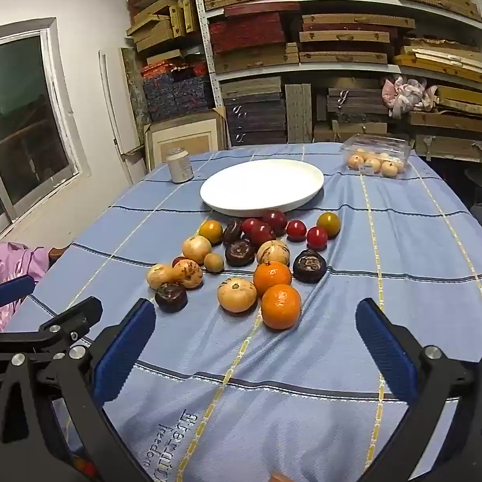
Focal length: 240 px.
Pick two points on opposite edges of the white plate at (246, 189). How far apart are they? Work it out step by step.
Actual size ≈ 25.5 cm
Edge pixels: (201, 197), (323, 177)
Size in the image = √((323 - 201)² + (197 - 177)²) = 124 px
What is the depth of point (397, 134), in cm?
124.9
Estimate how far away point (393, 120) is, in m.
1.201
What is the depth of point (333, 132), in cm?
137.0
